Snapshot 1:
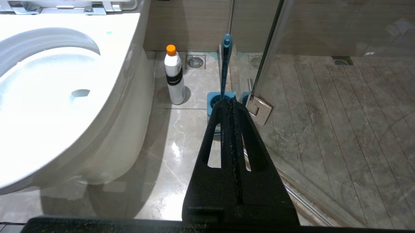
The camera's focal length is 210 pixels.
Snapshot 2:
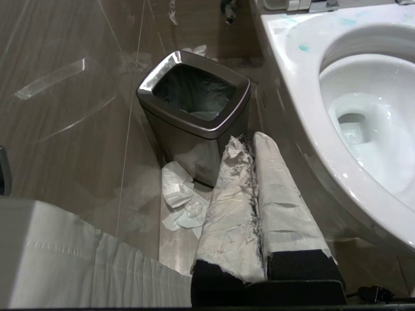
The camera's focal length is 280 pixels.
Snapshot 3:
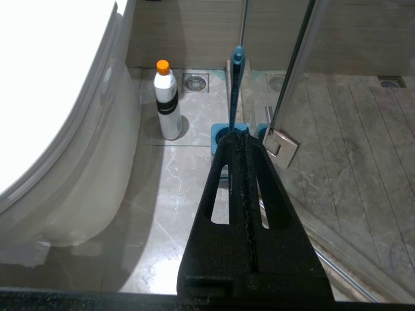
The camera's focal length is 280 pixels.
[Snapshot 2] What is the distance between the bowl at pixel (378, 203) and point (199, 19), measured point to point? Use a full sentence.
The distance from the bowl at pixel (378, 203) to point (199, 19) is 848 mm.
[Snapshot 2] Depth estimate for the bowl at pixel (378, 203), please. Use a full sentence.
The range from the camera to the bowl at pixel (378, 203) is 353 mm.
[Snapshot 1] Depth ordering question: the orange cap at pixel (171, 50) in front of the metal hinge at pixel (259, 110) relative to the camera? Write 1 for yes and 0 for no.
0
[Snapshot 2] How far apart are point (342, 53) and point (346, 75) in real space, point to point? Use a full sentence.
Point (342, 53) and point (346, 75) are 53 mm apart.
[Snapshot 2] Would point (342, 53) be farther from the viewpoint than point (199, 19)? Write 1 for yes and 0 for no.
0
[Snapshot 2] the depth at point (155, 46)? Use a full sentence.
The depth of point (155, 46) is 967 mm.
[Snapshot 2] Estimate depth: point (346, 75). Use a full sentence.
The camera depth at point (346, 75) is 561 mm.
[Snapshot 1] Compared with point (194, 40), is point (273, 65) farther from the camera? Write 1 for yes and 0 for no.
0
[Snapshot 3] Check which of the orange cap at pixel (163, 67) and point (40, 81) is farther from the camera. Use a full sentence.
Comparing point (40, 81) and the orange cap at pixel (163, 67), the more distant object is the orange cap at pixel (163, 67).
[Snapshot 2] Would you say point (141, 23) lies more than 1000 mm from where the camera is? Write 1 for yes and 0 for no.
0
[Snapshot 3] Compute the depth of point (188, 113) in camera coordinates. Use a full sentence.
The depth of point (188, 113) is 899 mm.
